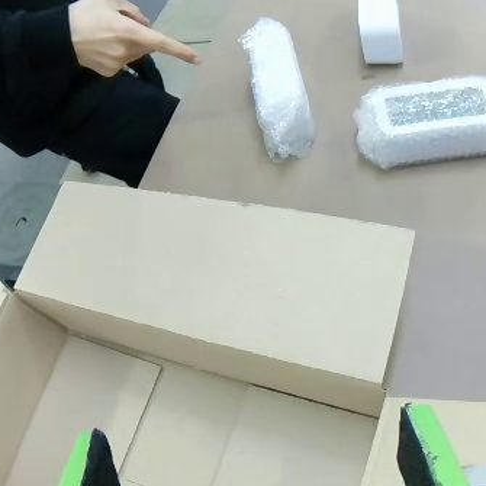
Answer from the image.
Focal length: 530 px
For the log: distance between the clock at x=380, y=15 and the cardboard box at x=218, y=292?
15.7 inches.

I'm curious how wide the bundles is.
2.2 inches.

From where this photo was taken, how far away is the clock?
21.5 inches.

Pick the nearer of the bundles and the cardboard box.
The cardboard box.

